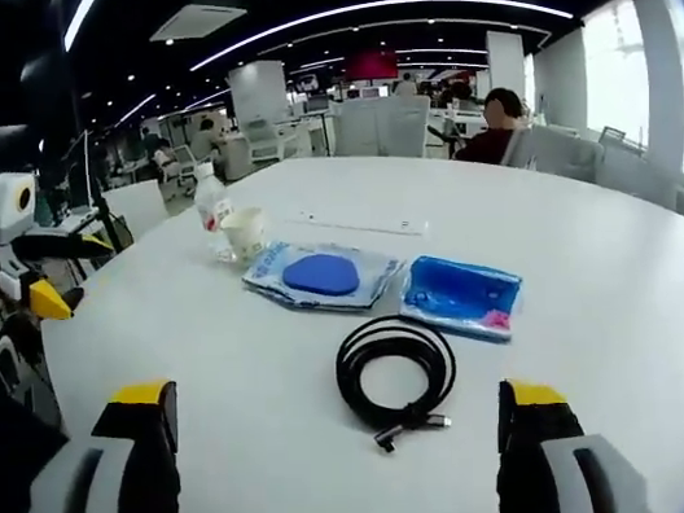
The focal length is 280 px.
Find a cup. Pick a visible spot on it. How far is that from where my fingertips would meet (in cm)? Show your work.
Where the fingertips would meet: pixel (352, 375), depth ≈ 12.8 cm
Cup: pixel (244, 226), depth ≈ 40.7 cm
Ahead = object depth − fingertip depth = 40.7 − 12.8 = 27.9 cm
Right of the fingertips ≈ -14.3 cm
Down from the fingertips ≈ -11.3 cm
Total distance = √(ahead² + right² + down²) = √(27.9² + (-14.3)² + (-11.3)²) = 33.3 cm
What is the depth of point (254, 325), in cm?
33.8
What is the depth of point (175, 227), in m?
0.715
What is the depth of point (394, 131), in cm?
107.4
